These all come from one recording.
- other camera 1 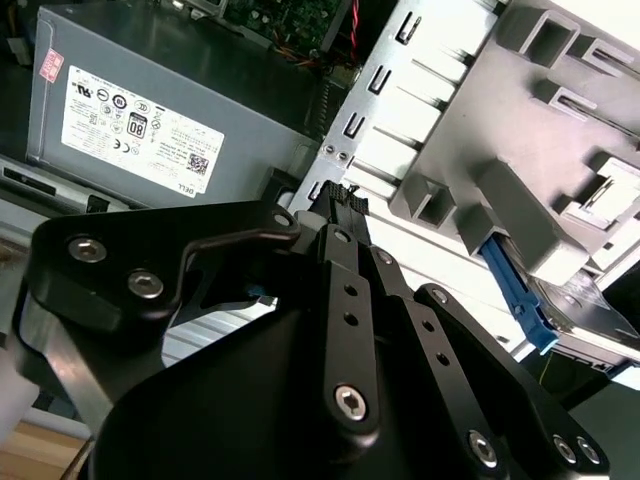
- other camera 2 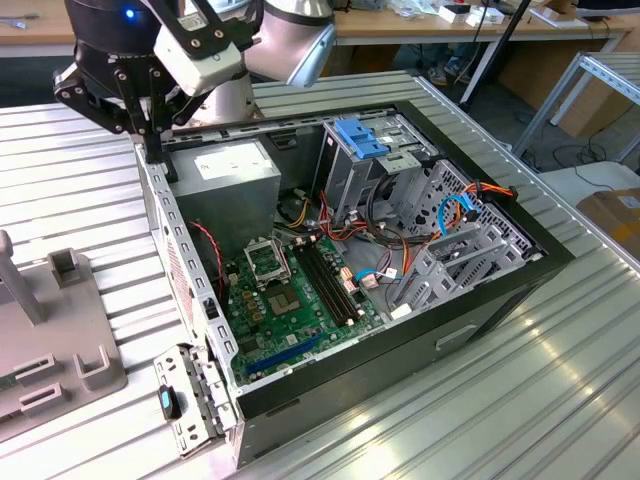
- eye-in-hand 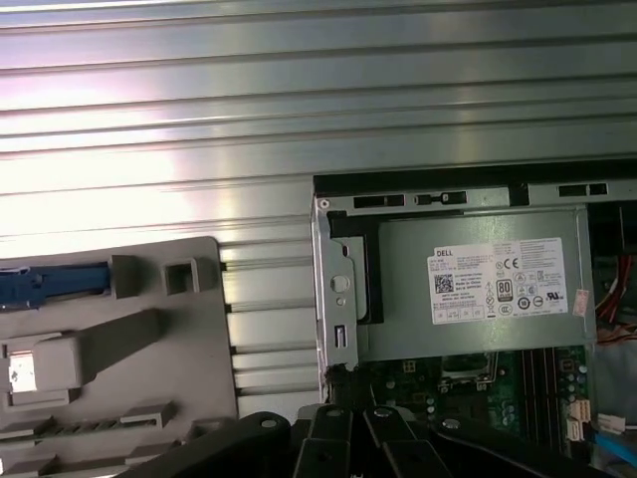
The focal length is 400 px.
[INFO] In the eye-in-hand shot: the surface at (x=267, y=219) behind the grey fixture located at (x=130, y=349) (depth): 6.7 centimetres
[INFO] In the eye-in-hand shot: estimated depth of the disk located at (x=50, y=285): 25.4 centimetres
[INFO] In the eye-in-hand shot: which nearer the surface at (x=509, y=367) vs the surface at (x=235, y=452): The surface at (x=235, y=452)
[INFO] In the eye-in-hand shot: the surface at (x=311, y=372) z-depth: 37.0 centimetres
